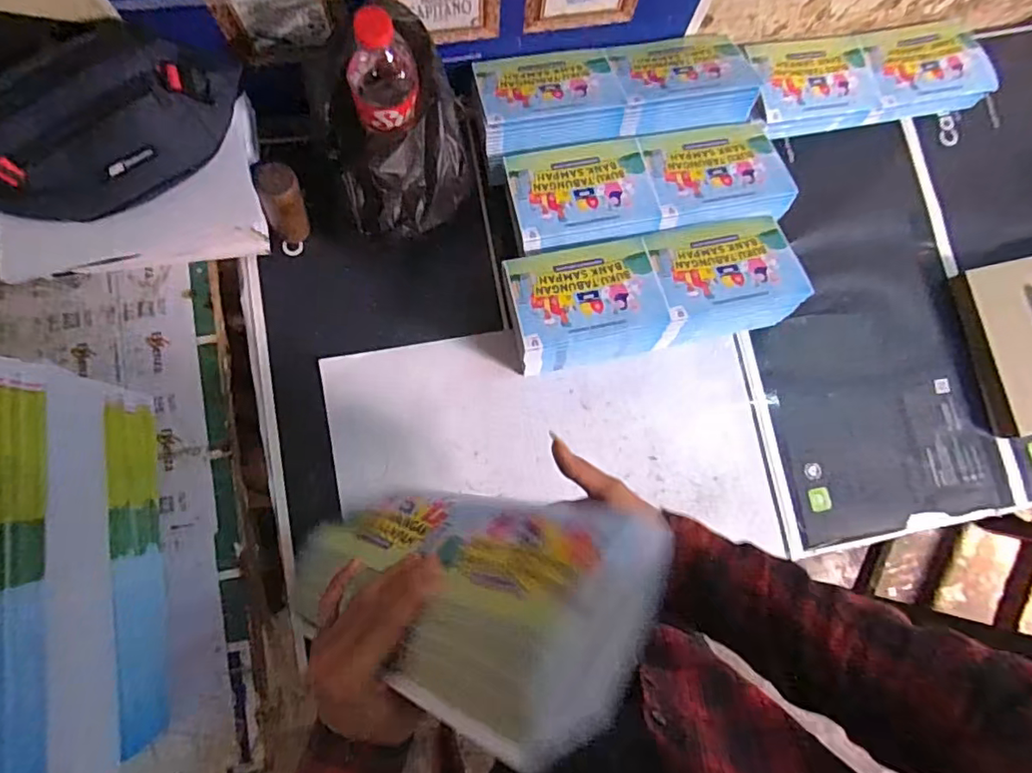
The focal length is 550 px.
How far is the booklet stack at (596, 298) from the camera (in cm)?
60.7
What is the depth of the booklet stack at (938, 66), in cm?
70.5
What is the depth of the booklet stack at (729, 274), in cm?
61.7
